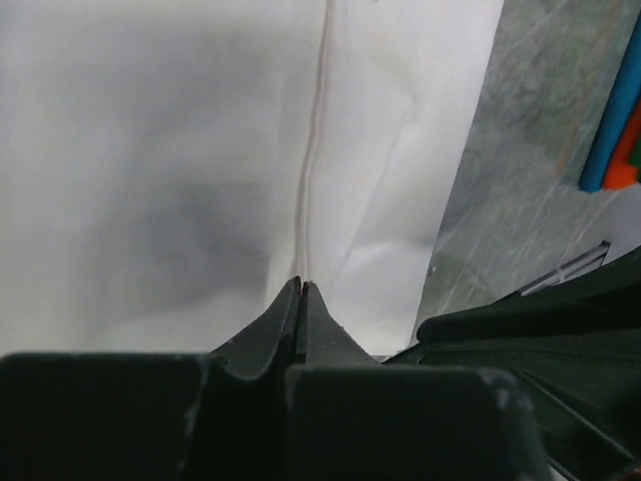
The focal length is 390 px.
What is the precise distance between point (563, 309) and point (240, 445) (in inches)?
5.86

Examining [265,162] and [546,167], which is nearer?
[265,162]

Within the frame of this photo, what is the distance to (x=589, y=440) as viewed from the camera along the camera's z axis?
0.151 meters

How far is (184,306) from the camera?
0.566 feet

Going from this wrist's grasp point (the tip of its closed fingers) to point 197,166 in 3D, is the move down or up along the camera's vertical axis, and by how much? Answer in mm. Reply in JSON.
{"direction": "up", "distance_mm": 47}

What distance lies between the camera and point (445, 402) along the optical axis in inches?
1.23

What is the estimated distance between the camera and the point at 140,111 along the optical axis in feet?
0.426

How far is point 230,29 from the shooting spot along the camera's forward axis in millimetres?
136

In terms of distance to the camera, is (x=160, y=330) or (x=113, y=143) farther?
(x=160, y=330)

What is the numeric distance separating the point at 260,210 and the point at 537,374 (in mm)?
127

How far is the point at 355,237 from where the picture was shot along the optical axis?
217mm

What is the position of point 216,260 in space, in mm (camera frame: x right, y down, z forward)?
(-45, 7, 173)

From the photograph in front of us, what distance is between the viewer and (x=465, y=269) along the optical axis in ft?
1.078

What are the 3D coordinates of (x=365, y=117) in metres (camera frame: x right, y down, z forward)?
(0.022, -0.060, 0.187)

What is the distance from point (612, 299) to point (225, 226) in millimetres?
158

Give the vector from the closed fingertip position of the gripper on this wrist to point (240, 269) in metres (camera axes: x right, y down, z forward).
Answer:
(-0.030, -0.006, 0.033)

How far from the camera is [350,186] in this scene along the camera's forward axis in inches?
7.84

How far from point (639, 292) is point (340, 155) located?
0.440 feet

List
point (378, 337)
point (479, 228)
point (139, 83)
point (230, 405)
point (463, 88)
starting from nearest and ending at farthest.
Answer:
1. point (230, 405)
2. point (139, 83)
3. point (463, 88)
4. point (378, 337)
5. point (479, 228)

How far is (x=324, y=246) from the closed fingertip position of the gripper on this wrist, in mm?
59

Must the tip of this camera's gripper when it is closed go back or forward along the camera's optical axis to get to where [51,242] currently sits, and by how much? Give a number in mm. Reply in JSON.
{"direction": "back", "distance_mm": 19}

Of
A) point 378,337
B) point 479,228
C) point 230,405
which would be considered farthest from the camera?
point 479,228

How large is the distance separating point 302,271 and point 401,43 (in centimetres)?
11.9

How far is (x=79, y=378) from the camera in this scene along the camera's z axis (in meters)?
0.032

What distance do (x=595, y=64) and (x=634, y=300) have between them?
263 millimetres

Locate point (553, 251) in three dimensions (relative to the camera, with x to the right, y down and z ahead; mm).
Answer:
(270, 9, 448)

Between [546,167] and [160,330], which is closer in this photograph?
[160,330]
